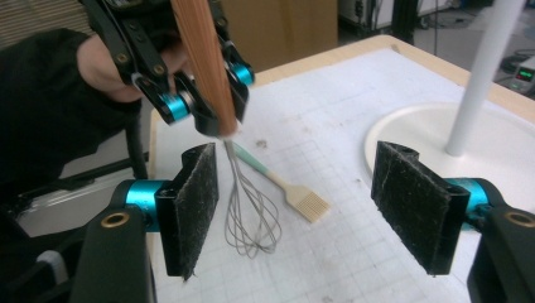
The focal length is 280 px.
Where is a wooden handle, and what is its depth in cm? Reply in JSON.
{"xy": [203, 61], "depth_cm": 14.4}
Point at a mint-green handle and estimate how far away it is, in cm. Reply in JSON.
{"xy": [246, 157], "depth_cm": 39.9}
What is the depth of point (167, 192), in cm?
6.9
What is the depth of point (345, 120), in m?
0.43
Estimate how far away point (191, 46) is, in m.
0.14
